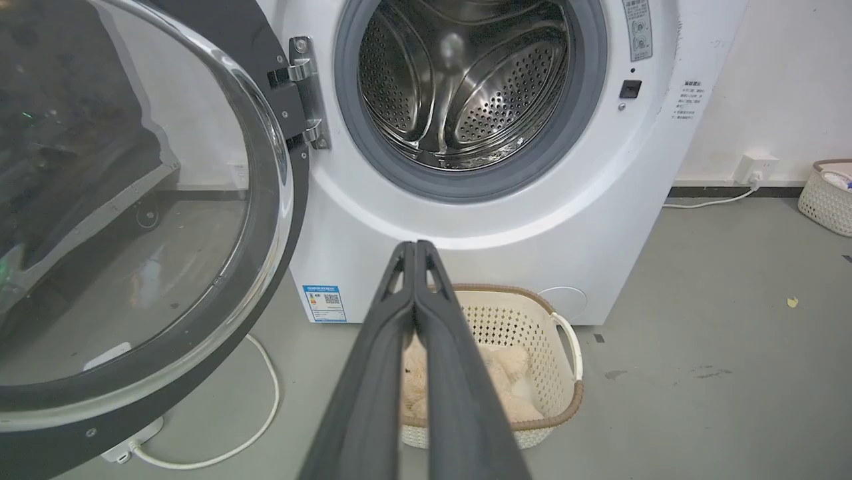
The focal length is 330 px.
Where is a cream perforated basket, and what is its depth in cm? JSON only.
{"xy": [513, 319], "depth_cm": 59.9}
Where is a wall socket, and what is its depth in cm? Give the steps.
Pixel: (759, 162)
Edges: (747, 184), (763, 153)
Span in pixels = √((763 - 747)² + (184 - 153)²) = 35 px
Physical span ≈ 10.1 cm
Depth = focal length × physical span / span in pixels = 330 × 10.1 / 35 = 95.2 cm
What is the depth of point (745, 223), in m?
0.950
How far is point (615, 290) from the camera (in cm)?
59.2
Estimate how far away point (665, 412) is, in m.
0.546
